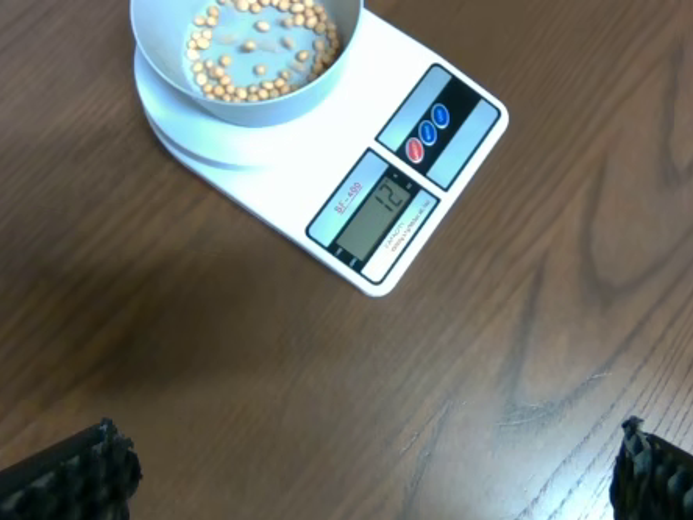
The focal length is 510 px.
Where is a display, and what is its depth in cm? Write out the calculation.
Location: (380, 211)
Opposite edges: (348, 252), (398, 186)
Size in the image = √((398 - 348)² + (252 - 186)²) = 83 px
Actual size ≈ 5.1 cm
Distance = focal length × actual size / size in the image = 510 × 5.1 / 83 = 31.3 cm
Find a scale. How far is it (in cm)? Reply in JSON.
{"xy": [351, 174], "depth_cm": 30.7}
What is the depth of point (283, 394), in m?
0.300
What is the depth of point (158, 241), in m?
0.316
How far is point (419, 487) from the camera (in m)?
0.292
